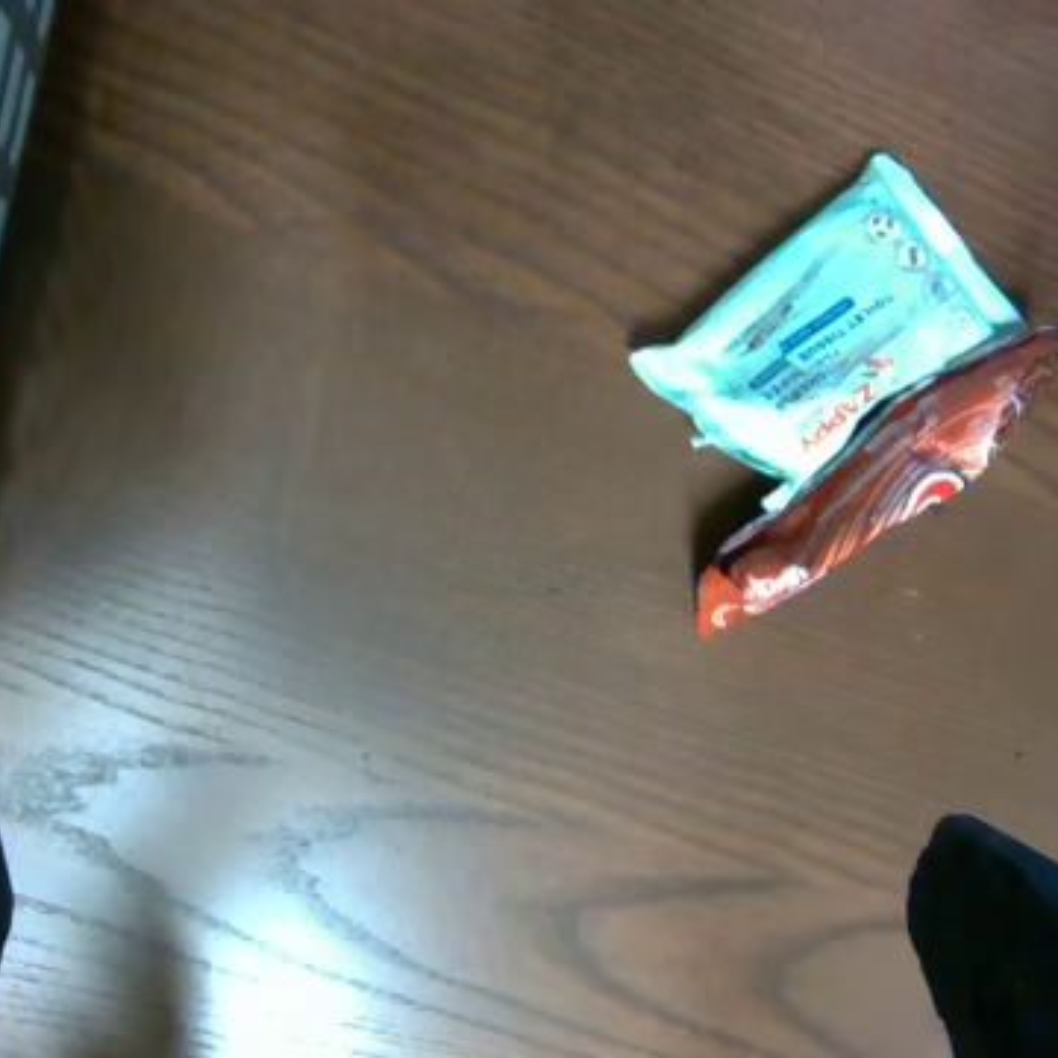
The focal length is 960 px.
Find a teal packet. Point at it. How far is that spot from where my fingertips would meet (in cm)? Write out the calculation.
Where the fingertips would meet: pixel (444, 869), depth ≈ 9.5 cm
Teal packet: pixel (868, 307), depth ≈ 33.8 cm
Ahead = object depth - fingertip depth = 33.8 - 9.5 = 24.3 cm
Right of the fingertips ≈ 14.8 cm
Down from the fingertips ≈ -11.4 cm
Straight-line distance = √(ahead² + right² + down²) = √(24.3² + 14.8² + (-11.4)²) = 30.7 cm
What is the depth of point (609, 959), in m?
0.39
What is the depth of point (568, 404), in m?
0.36
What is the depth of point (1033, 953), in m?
0.08
